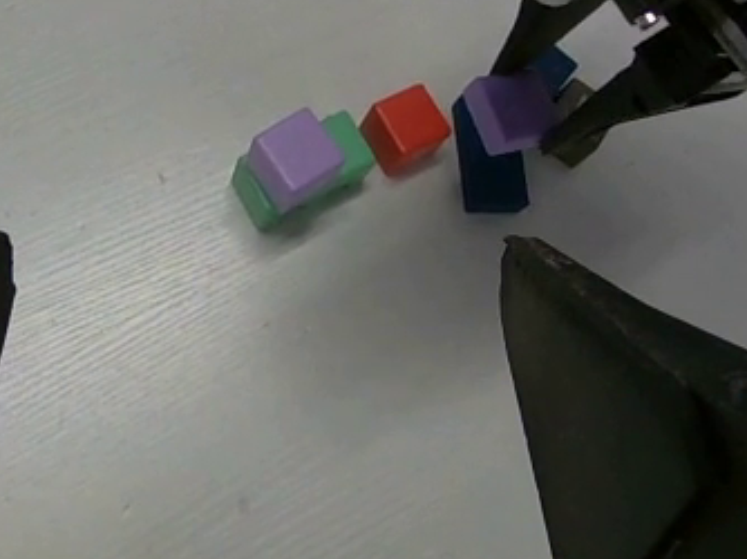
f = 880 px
### In the camera image, if the gripper moves a little to the left, is it moving toward or away from the blue block at (495, 182)?
Away from

### If the camera were centred on the blue block at (495, 182) and should pan to centre the lilac cube at (296, 157), which pan direction would be an error, right or left?
Right

